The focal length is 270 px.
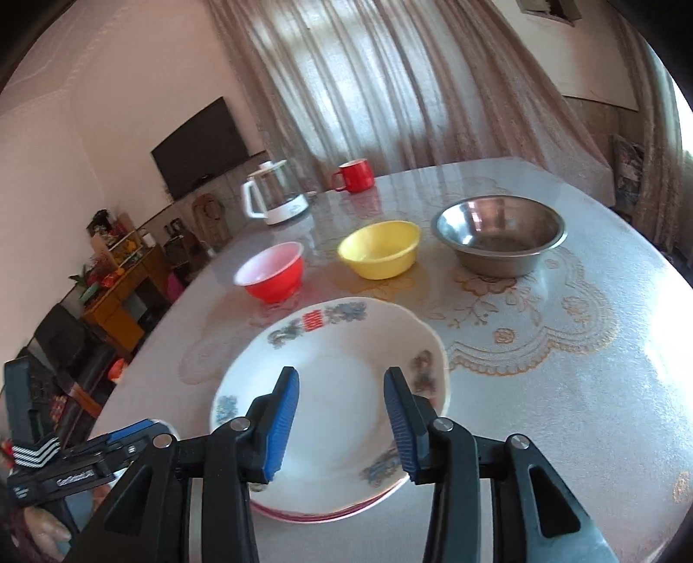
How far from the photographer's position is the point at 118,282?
6.596 feet

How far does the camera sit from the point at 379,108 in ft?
4.620

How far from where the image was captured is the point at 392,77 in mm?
1241

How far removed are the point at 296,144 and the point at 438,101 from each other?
105.3cm

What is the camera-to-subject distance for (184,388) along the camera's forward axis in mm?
306

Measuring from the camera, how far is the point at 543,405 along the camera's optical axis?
14.9 centimetres

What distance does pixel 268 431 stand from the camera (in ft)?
0.247

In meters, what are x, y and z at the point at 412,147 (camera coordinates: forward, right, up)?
(1.550, 0.489, 1.063)

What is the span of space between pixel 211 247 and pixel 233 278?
2108 mm

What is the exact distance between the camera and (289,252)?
41.6 centimetres

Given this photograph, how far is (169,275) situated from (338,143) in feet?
7.505

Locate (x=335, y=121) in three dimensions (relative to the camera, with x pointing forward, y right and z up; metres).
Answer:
(1.521, -0.034, 1.238)

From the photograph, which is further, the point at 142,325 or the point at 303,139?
the point at 142,325

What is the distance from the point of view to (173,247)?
2.357 meters

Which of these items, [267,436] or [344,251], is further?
[344,251]

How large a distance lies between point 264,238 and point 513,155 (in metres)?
1.567

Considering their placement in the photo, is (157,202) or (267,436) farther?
(157,202)
